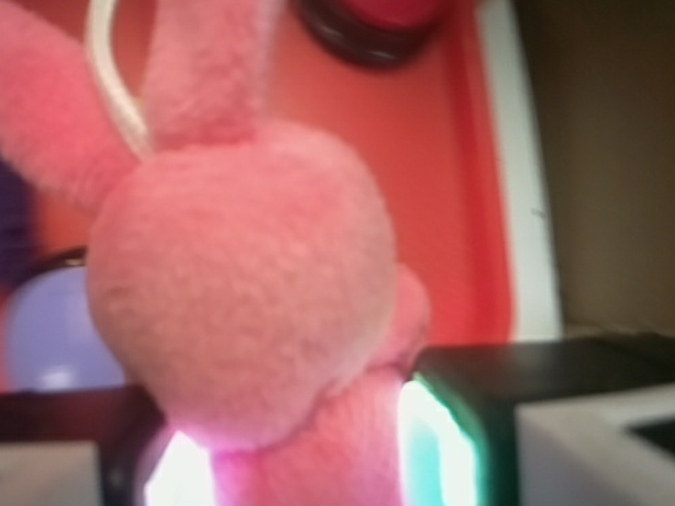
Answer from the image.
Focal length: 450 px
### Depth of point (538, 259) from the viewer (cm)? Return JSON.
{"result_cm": 27.7}

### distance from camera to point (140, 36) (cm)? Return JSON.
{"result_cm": 20.6}

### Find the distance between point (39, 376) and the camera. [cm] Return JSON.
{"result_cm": 16.8}

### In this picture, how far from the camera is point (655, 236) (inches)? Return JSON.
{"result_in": 9.1}

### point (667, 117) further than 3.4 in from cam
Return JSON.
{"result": true}

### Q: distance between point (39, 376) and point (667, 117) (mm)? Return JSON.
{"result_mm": 302}

